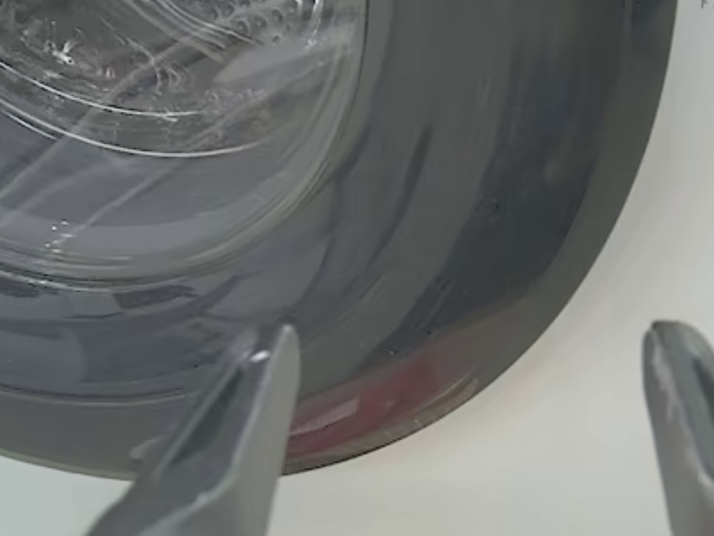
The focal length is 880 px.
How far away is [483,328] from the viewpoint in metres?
0.342

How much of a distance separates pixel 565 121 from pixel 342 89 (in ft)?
0.308

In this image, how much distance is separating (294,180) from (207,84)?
0.071 metres

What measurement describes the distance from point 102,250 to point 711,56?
284 millimetres

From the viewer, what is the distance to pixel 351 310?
36.9 cm

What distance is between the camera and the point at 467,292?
0.337 m

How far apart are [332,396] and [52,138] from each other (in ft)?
0.600

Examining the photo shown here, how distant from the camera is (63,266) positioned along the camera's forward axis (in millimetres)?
440

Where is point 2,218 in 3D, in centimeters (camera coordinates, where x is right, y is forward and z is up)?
(-16.4, 44.8, 2.3)

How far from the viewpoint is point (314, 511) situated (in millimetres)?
501

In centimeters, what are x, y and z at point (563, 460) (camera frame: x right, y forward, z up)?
(10.5, 43.6, -9.8)

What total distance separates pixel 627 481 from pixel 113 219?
28.3cm

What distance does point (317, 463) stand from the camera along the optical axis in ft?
1.382

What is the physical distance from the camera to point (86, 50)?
1.399ft

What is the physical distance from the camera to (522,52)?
290 millimetres

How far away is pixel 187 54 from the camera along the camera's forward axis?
0.410m

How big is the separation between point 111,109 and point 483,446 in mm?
239

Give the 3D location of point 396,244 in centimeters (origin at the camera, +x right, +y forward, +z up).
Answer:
(1.6, 34.7, 1.0)
